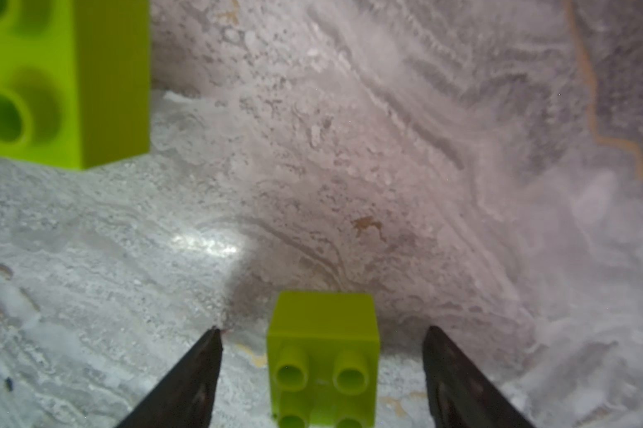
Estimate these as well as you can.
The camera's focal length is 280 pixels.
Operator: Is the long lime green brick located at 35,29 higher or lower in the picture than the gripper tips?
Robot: In the picture, the long lime green brick located at 35,29 appears higher than the gripper tips.
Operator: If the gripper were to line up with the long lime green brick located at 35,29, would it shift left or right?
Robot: Confirmed: left.
